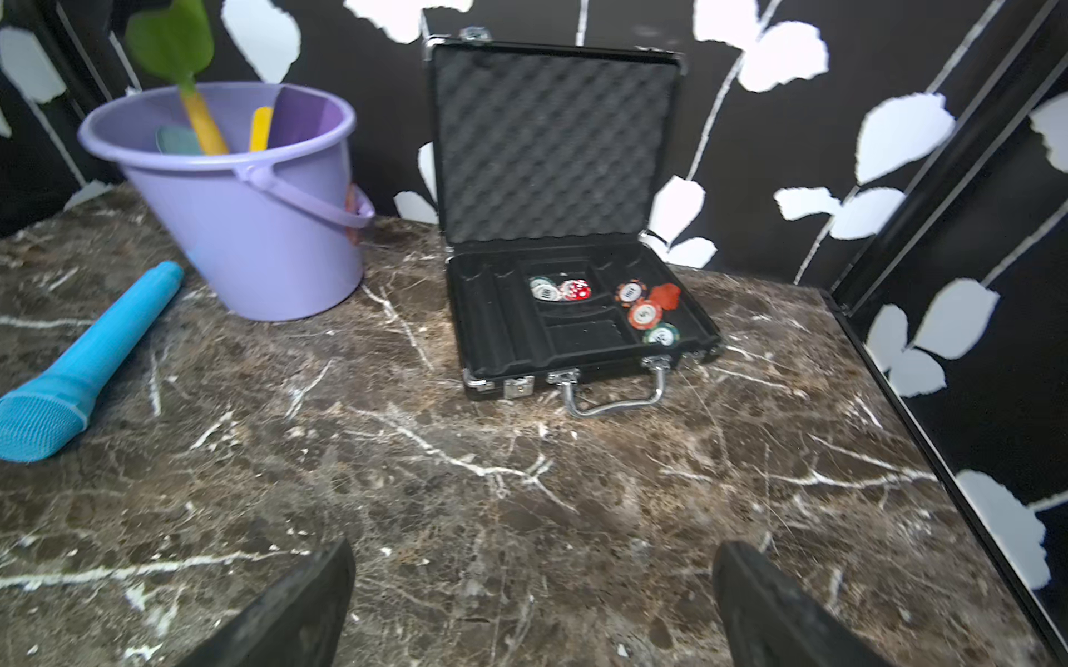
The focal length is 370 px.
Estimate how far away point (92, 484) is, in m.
0.29
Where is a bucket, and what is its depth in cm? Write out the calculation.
Pixel: (259, 242)
Edges: (176, 243), (340, 98)
Apparent size = sqrt((340 - 176)^2 + (243 - 98)^2) = 219 px
True size: about 20.0 cm
Distance = focal length * true size / apparent size = 370 * 20.0 / 219 = 33.8 cm
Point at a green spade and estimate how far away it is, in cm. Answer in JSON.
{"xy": [171, 39], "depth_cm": 30.1}
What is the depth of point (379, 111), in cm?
54.4
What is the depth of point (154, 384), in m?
0.35
